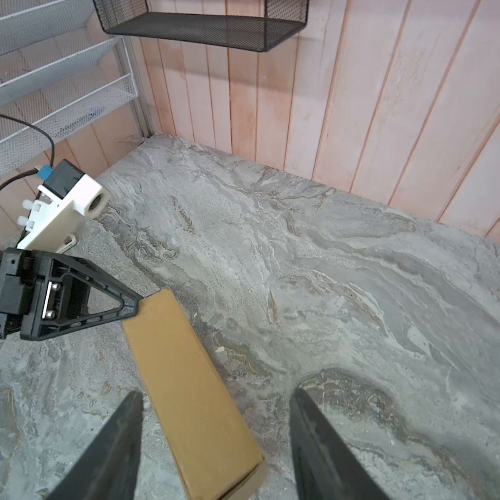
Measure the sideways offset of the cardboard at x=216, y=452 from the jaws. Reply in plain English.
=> Looks like 0.2cm left.
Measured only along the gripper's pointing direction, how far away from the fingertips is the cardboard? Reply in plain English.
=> Still 4.3cm.
